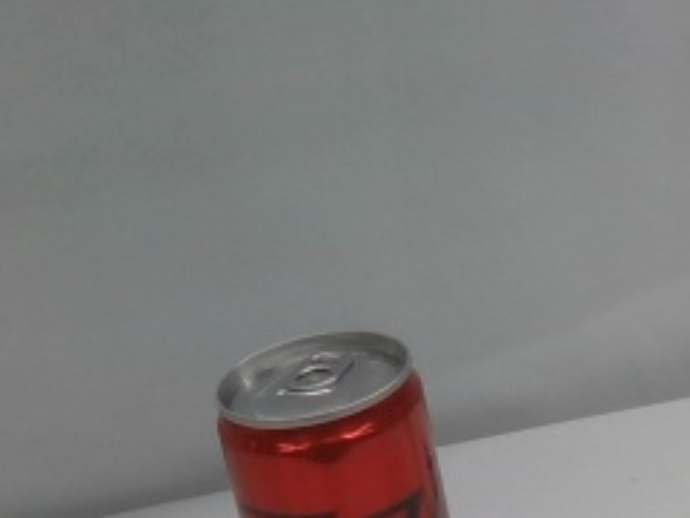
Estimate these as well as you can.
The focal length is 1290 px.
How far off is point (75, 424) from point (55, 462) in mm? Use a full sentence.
Point (55, 462) and point (75, 424) sit about 22mm from each other.

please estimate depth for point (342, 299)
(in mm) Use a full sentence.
The distance between the lens and point (342, 299) is 605mm.

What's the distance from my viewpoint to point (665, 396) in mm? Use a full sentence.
Point (665, 396) is at a depth of 646mm.

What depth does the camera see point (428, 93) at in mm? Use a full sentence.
Looking through the camera, point (428, 93) is about 578mm away.

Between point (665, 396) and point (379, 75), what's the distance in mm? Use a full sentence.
The 3D distance between point (665, 396) and point (379, 75) comes to 217mm.

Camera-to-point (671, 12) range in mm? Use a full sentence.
The scene depth at point (671, 12) is 584mm.

